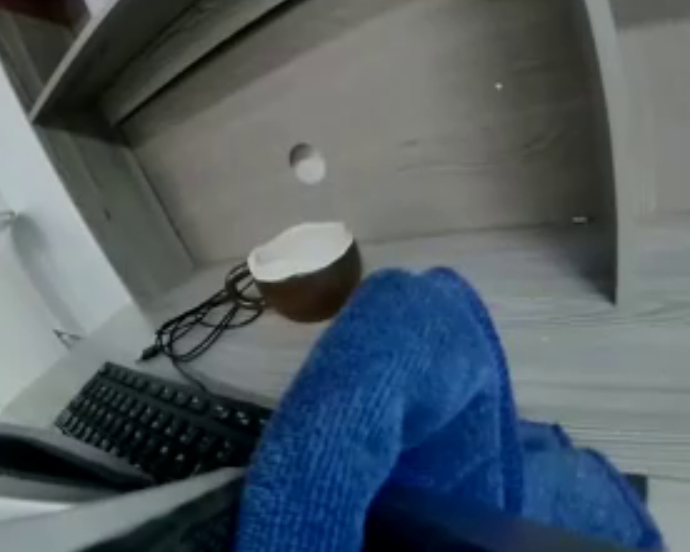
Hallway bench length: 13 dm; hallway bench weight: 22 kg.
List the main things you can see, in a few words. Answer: Keyboard, cable, bowl-like container, blue cloth, wooden shelves
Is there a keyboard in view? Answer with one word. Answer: Yes
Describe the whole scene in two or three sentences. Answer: A grey wood-grain desk with shelving has a black keyboard, a coiled black cable and a brown container with a white wavy rim on it. A blue cloth fills much of the foreground. The back panel behind the desk has a round hole in it.
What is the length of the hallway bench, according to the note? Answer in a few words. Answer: 13 dm
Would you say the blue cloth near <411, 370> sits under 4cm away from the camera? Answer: no
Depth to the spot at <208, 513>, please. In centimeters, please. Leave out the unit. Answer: 7
